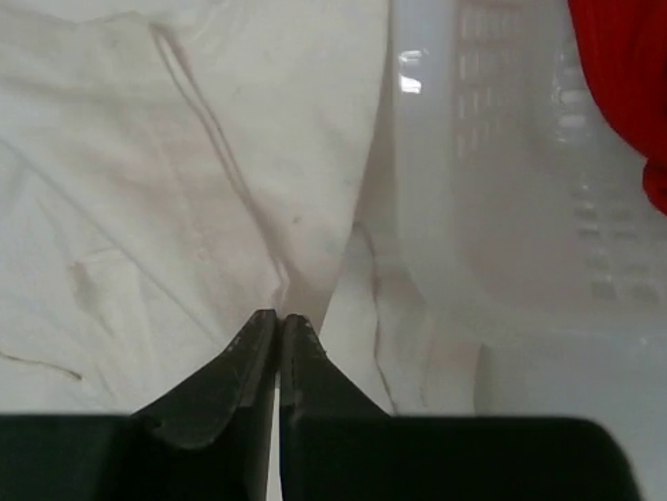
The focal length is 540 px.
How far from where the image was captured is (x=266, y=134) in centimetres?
25.4

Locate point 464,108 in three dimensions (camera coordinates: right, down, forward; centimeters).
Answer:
(3.7, -4.1, 15.7)

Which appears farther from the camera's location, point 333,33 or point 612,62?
point 333,33

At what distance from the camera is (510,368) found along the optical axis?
267 mm

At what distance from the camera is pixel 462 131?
157 mm

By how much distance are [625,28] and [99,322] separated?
11.85 inches

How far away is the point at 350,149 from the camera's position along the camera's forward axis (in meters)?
0.243

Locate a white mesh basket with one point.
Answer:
(468,136)

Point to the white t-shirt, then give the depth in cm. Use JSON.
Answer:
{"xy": [69, 178], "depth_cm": 28.2}

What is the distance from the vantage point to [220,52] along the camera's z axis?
25.3 centimetres

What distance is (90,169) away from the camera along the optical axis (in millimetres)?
278

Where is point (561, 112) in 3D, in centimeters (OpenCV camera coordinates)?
(9.1, -5.5, 22.0)

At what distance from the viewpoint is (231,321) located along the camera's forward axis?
0.834 ft

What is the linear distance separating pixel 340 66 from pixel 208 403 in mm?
189

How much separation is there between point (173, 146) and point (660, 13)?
0.206m

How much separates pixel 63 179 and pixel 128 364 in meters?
0.119

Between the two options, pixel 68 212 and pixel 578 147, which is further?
pixel 68 212

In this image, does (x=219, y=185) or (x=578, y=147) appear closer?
(x=578, y=147)

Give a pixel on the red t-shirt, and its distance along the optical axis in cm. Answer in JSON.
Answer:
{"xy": [660, 54], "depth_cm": 19.3}

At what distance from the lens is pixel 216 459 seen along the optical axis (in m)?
0.059
